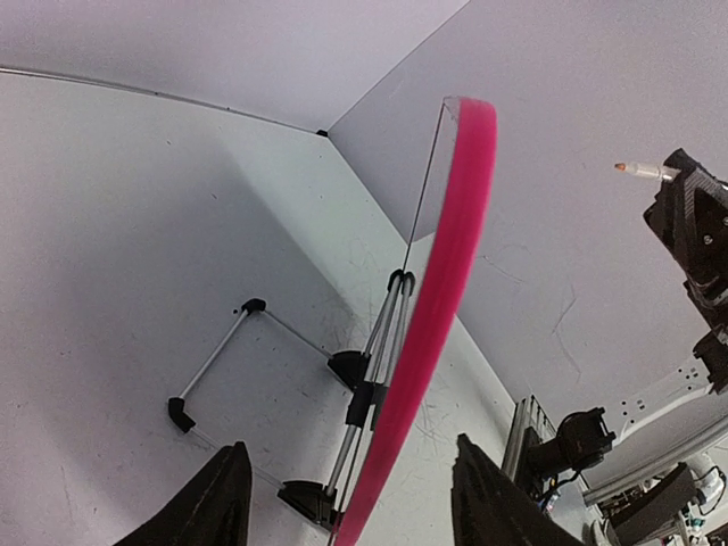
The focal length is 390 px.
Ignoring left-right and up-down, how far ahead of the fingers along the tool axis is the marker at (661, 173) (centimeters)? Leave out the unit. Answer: 12.1
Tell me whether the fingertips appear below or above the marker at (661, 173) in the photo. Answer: below
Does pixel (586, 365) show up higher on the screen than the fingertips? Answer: yes
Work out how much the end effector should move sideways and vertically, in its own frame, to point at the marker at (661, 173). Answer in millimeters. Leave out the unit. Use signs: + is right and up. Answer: 182, 61
